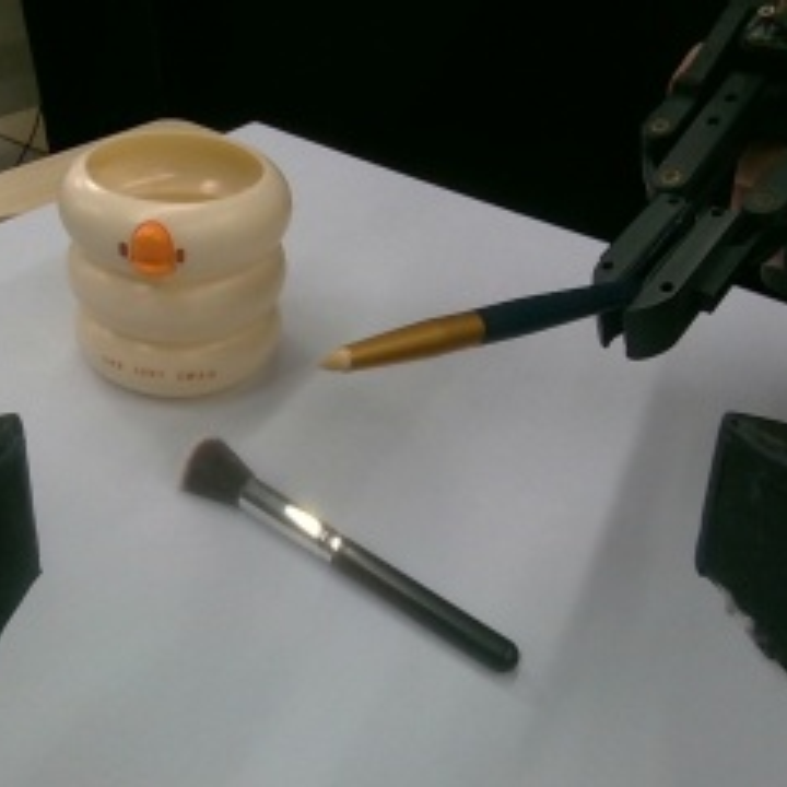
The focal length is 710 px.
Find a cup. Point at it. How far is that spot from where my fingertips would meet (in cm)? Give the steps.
Where the fingertips would meet: pixel (352, 441), depth ~ 11.4 cm
Cup: pixel (175, 283), depth ~ 29.6 cm
Ahead = object depth - fingertip depth = 29.6 - 11.4 = 18.2 cm
Right of the fingertips ~ -5.8 cm
Down from the fingertips ~ -5.3 cm
Total distance = sqrt(ahead**2 + right**2 + down**2) = sqrt(18.2**2 + (-5.8)**2 + (-5.3)**2) = 19.8 cm
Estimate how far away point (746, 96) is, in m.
0.206
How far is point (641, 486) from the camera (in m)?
0.324
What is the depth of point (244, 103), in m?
1.320
